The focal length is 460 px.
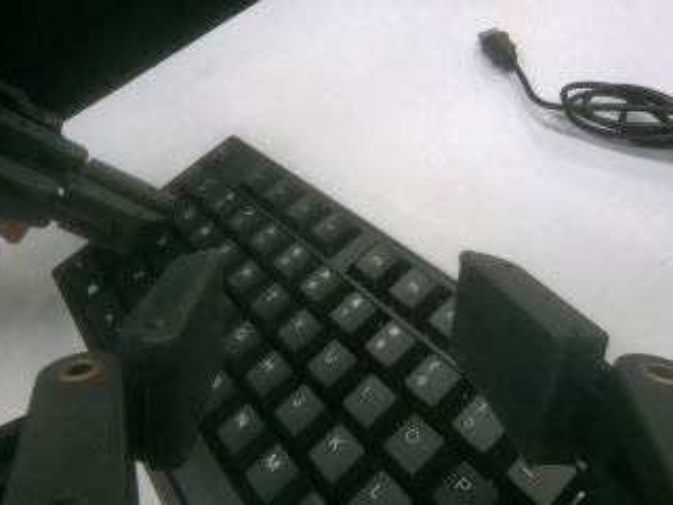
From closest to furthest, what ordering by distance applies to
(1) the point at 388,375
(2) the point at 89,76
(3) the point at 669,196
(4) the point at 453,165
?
1. (1) the point at 388,375
2. (3) the point at 669,196
3. (4) the point at 453,165
4. (2) the point at 89,76

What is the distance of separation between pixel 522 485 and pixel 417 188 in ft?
0.477

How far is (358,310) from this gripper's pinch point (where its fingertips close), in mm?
61

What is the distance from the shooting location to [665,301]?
0.175m

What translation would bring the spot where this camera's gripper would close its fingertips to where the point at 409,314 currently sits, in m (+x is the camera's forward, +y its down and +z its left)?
(0.055, 0.016, -0.027)

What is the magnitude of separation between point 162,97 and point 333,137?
0.543 ft

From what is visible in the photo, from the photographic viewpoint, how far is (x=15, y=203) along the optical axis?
6.33 inches

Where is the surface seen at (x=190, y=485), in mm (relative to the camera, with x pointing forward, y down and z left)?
(147, 77, 48)

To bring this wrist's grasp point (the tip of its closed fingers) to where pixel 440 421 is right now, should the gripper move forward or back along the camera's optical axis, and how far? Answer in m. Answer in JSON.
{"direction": "forward", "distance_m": 0.031}

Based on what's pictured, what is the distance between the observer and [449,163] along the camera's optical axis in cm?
24.2

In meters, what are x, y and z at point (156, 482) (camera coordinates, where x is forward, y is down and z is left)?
(0.153, 0.080, 0.062)

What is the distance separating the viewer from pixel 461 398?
0.146m

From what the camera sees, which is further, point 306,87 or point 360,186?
point 306,87

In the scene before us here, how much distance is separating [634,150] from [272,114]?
20.4 cm

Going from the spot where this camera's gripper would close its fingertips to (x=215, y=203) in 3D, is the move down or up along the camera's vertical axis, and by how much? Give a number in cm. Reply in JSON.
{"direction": "up", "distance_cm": 3.2}

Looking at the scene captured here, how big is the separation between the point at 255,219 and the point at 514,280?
146 mm

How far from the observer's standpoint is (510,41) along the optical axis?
0.286 meters

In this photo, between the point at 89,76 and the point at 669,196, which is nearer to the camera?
the point at 669,196

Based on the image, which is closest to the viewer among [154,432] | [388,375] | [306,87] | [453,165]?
[154,432]

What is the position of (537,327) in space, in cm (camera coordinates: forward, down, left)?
(7.5, 1.2, -3.2)

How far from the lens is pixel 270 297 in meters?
0.184

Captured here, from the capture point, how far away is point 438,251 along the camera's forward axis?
0.209 meters

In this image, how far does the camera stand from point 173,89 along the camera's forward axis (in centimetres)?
35.9

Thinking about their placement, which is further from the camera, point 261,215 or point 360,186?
point 360,186

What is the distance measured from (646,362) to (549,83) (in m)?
0.237

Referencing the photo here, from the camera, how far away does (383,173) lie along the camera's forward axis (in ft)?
0.814

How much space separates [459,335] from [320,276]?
0.089 m
